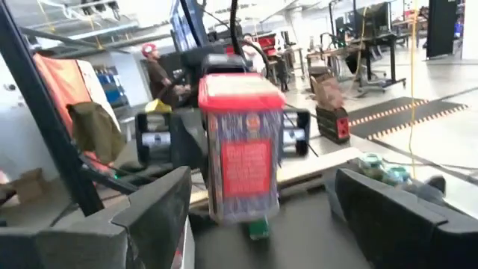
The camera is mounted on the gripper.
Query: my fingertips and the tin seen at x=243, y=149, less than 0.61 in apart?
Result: no
